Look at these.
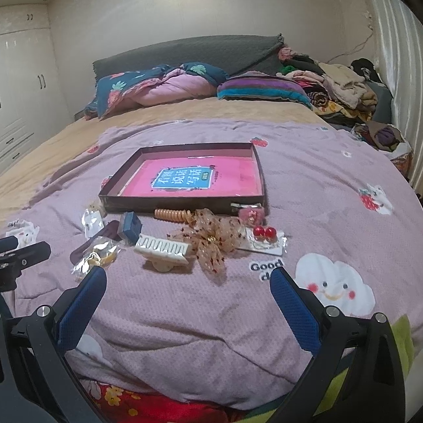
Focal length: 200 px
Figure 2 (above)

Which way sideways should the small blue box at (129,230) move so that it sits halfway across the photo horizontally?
Right.

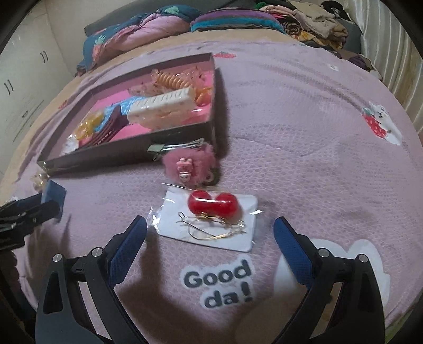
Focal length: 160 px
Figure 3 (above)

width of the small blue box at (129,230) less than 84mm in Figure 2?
Yes.

